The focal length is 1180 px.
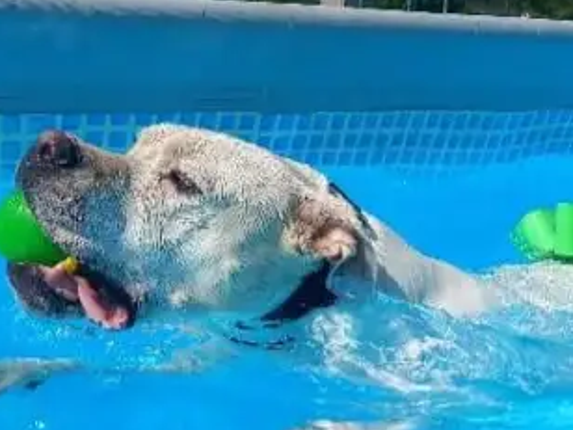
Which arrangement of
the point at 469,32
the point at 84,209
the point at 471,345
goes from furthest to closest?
the point at 469,32 > the point at 471,345 > the point at 84,209

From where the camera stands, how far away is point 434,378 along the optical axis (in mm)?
4560

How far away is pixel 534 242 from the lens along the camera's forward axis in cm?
649

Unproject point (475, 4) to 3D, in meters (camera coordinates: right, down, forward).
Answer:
(2.57, -2.85, 16.10)

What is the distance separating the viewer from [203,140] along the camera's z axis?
4.07m

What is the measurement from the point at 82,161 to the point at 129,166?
0.16 m

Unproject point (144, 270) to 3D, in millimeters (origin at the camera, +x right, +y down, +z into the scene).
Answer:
(-470, 185, 3917)

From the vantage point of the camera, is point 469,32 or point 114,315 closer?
point 114,315

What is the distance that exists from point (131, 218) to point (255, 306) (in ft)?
1.80

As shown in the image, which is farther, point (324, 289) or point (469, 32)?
point (469, 32)

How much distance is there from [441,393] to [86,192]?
64.2 inches

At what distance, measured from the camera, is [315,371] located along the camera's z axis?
4.46 m

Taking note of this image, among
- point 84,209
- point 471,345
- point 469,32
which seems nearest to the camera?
point 84,209

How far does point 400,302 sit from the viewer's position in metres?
4.31

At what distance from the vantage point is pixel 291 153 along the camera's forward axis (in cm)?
867

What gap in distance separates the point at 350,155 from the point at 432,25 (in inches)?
52.1

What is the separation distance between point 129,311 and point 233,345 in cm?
52

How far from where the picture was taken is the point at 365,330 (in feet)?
14.2

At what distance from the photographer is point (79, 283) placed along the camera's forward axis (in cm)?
395

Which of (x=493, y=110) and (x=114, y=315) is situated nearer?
(x=114, y=315)

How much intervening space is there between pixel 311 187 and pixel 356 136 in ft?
16.2

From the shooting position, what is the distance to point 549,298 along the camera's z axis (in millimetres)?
5356

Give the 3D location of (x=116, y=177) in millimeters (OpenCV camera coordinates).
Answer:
(-557, -121, 3898)
